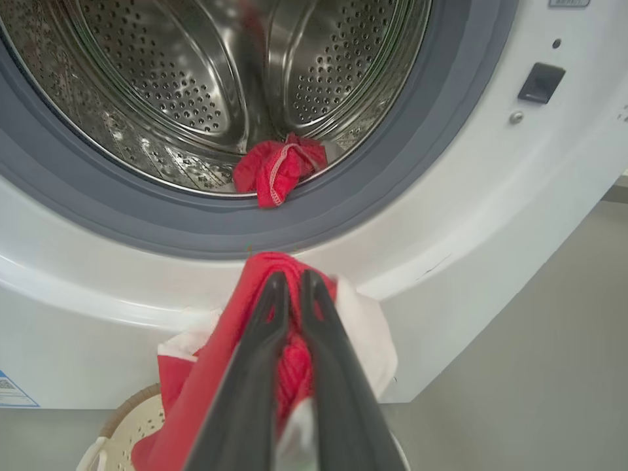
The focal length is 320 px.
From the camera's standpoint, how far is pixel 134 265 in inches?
10.27

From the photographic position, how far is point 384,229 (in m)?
0.274

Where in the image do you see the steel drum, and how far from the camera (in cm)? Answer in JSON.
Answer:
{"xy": [170, 78], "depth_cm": 50.1}

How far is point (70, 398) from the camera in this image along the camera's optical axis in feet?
1.199

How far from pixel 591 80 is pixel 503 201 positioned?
9.2 centimetres

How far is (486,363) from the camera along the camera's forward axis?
2.022ft

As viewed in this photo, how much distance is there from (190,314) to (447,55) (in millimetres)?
294

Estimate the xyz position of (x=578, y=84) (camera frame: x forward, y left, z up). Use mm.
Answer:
(210, -169, 97)

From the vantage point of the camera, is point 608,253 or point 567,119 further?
point 608,253

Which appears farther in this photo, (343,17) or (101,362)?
(343,17)

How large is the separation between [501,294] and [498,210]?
0.112m

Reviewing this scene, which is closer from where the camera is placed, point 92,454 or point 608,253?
point 92,454

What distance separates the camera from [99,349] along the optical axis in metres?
0.301

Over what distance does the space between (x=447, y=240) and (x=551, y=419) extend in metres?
0.514

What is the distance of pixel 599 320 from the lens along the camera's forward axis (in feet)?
2.544

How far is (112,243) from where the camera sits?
244mm

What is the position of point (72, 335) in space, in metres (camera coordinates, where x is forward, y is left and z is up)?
(0.281, 0.231, -0.096)

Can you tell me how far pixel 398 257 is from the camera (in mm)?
294
